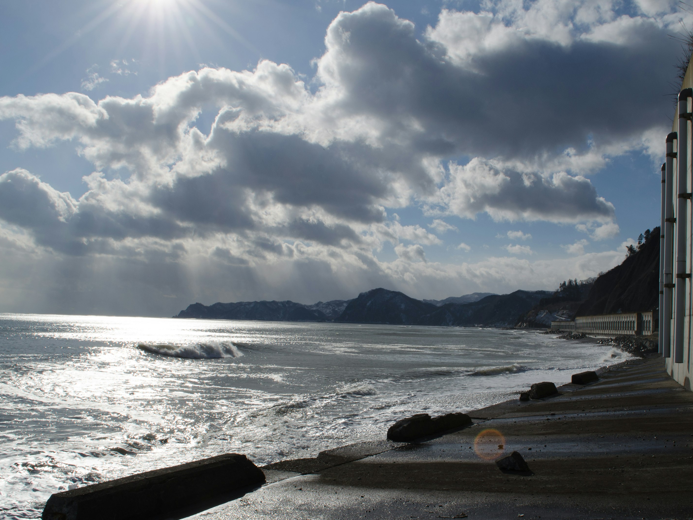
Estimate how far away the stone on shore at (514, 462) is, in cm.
562.9
